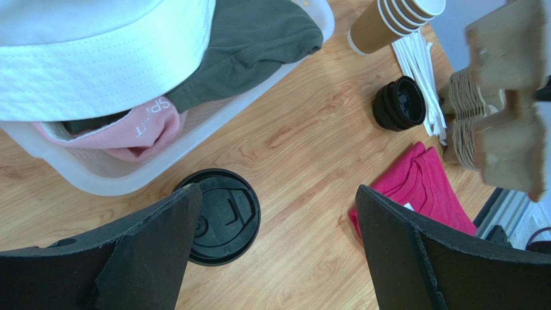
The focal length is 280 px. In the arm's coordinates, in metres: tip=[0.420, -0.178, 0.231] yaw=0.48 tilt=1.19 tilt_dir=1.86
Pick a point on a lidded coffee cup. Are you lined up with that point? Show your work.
Lidded coffee cup: at (220, 216)
Spot straight below the gripper: (221, 210)
Gap right in the image ≈ -0.002 m
Gap up in the image ≈ -0.006 m
Image right, in the arm's axes = (cos(yaw), sin(yaw)) = (cos(0.48), sin(0.48)) = (0.887, 0.462)
Image up, in the arm's axes = (-sin(yaw), cos(yaw)) = (-0.462, 0.887)
Move = gap right * image right + gap up * image up = -0.002 * (0.887, 0.462) + (-0.006) * (-0.462, 0.887) = (0.001, -0.006) m
New position = tip + move = (0.420, -0.178) + (0.001, -0.006) = (0.421, -0.184) m
Distance to move = sqrt(0.001^2 + (-0.006)^2) = 0.006 m
Lined up (within 0.02 m)? 0.006 < 0.02, so yes
